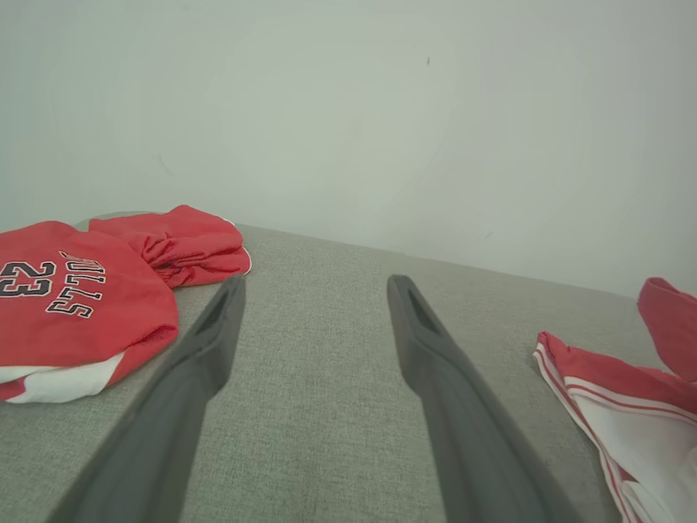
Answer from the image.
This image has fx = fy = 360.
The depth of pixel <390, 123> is 561 millimeters.
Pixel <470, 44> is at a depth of 521 millimeters.
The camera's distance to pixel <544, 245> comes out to 645 millimeters.
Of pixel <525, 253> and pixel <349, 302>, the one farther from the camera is pixel <525, 253>.
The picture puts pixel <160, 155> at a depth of 573 millimeters.
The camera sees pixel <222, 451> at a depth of 182 millimeters.
